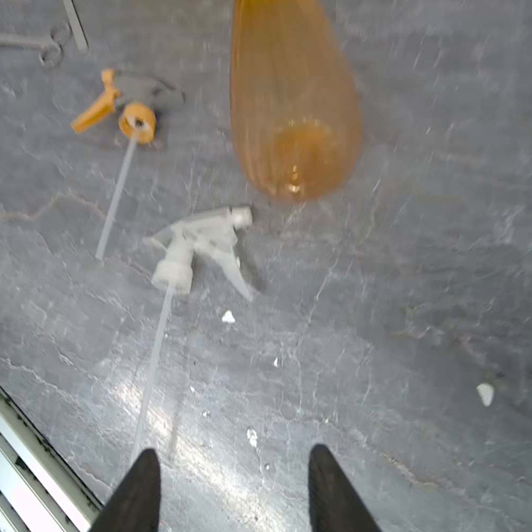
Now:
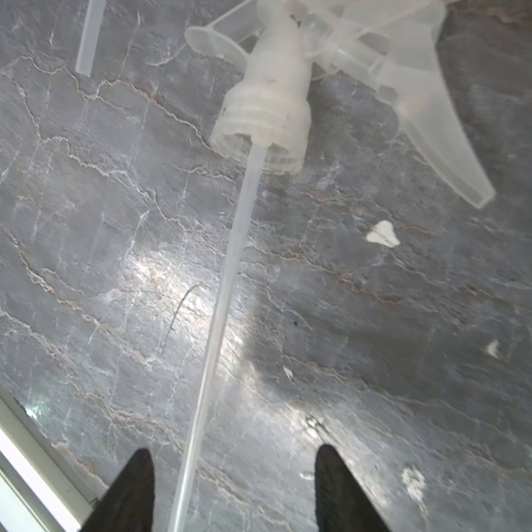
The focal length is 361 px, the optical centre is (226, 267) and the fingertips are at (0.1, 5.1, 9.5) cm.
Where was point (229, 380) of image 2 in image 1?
[164, 398]
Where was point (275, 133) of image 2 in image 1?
[177, 279]
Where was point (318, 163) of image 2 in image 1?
[200, 288]
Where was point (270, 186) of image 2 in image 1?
[181, 300]
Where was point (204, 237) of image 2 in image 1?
[151, 326]
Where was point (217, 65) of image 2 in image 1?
[157, 250]
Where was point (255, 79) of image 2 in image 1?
[167, 258]
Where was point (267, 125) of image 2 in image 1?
[173, 276]
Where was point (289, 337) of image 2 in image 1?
[192, 370]
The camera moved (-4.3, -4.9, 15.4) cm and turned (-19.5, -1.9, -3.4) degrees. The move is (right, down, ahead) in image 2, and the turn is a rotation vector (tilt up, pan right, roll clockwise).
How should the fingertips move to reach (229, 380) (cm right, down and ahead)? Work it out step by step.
Match in image 1: (164, 398)
Lens distortion: small
With the camera's turn undone = (164, 398) rotated by (19.5, 1.9, 3.4) degrees = (176, 266)
Shift in y = 266 - 380 = -114 px
Pixels from centre = 266 - 267 = -1 px
Depth = (focal length · move down - pixels from centre · move ahead) / shift = (361 · (-4.9) - (-1) · 15.4) / (-114) = (-1768.9 - (-15.4)) / (-114) = -1753.5 / (-114) = 15.4 cm
Right of the camera ≈ 0.1 cm
Down from the camera ≈ 4.5 cm
Offset = (right, down, depth) - fingertips = (0.1, 4.5, 15.4) - (0.1, 5.1, 9.5) = (0.0, -0.6, 5.9) cm
Between the fingers? no
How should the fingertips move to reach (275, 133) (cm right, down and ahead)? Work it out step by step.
Match in image 1: (177, 279)
Lens distortion: small
With the camera's turn undone = (177, 279) rotated by (19.5, 1.9, 3.4) degrees = (190, 150)
Shift in x = 190 - 275 = -85 px
Pixels from centre = 190 - 226 = -36 px
Depth = (focal length · move right - pixels from centre · move ahead) / shift = (361 · (-4.3) - (-36) · 15.4) / (-85) = (-1552.3 - (-554.4)) / (-85) = -997.9 / (-85) = 11.7 cm
Right of the camera ≈ 1.6 cm
Down from the camera ≈ -4.0 cm
Offset = (right, down, depth) - fingertips = (1.6, -4.0, 11.7) - (0.1, 5.1, 9.5) = (1.5, -9.1, 2.2) cm
Between the fingers? no
